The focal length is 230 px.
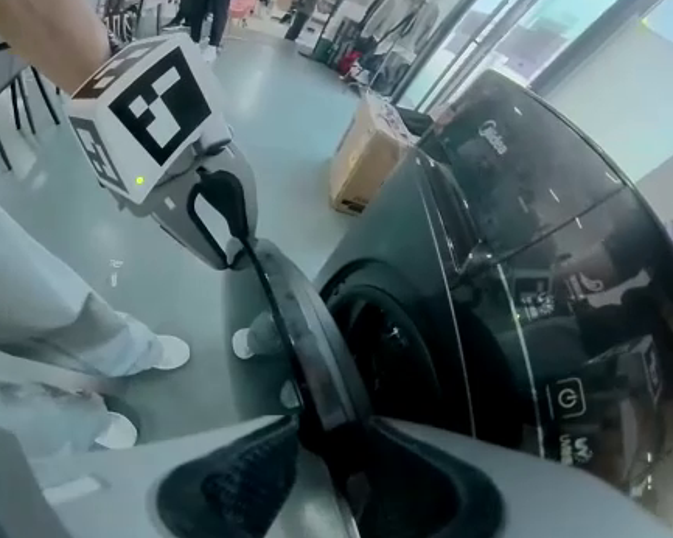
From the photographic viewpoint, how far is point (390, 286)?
26.3cm

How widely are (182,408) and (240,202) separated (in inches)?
26.51

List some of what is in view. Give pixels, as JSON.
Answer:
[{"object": "dark grey front-loading washing machine", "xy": [563, 308]}]

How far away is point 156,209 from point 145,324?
2.239ft

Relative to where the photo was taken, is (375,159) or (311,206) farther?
(311,206)

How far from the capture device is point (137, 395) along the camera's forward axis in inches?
19.52

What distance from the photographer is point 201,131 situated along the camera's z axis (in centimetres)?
14.0

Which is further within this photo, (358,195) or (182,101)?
(358,195)

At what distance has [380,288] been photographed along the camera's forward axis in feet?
0.937

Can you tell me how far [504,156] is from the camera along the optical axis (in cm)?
15.4

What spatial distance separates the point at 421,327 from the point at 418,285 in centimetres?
4.0

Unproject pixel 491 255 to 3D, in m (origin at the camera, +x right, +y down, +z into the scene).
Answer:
(0.111, -0.012, 0.153)

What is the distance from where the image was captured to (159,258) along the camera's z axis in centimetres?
72.8

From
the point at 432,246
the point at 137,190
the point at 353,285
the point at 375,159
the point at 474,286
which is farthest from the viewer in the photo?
the point at 375,159

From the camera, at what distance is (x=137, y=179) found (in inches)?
4.37

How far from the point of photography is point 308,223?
1129 mm

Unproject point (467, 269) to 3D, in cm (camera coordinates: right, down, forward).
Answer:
(10.0, -0.1, 16.9)

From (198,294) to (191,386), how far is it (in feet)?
1.016
